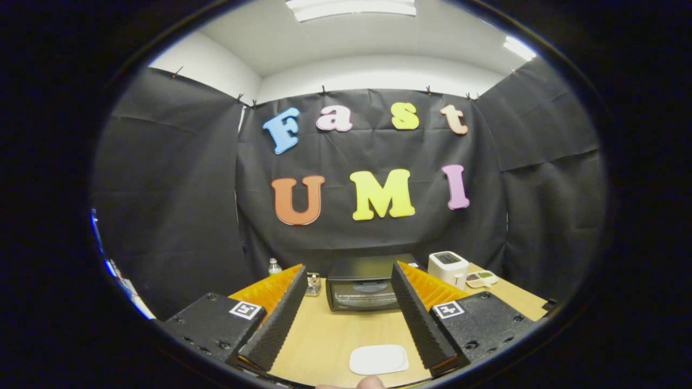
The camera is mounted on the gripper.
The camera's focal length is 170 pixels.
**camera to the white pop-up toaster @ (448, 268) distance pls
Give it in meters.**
0.521

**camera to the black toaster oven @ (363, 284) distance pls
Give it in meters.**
0.479

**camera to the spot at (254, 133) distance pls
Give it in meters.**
0.952

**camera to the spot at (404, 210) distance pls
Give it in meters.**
0.926

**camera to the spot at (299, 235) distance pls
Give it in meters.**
0.894

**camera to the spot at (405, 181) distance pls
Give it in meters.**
0.960

